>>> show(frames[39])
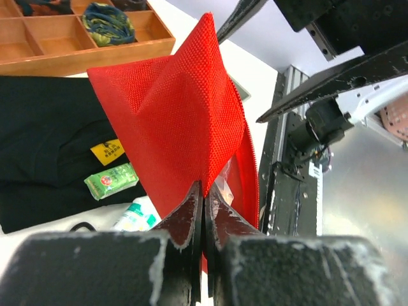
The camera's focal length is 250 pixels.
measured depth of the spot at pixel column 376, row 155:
75 cm.
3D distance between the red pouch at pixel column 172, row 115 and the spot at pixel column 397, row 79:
45 cm.
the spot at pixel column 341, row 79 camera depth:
18 cm.
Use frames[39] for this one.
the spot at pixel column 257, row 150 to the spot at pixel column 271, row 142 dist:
6 cm.
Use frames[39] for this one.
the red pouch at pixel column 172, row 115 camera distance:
14 cm.
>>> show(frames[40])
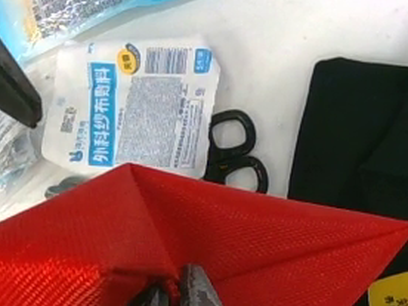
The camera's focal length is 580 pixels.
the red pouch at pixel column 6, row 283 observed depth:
12 cm.
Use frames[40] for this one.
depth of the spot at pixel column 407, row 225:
17 cm.
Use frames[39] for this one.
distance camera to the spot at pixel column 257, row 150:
55 cm.
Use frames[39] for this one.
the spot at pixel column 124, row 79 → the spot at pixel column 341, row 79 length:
15 cm.
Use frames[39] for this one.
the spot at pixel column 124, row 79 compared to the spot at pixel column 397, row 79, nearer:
The spot at pixel column 124, row 79.
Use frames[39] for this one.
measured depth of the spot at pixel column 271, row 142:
59 cm.
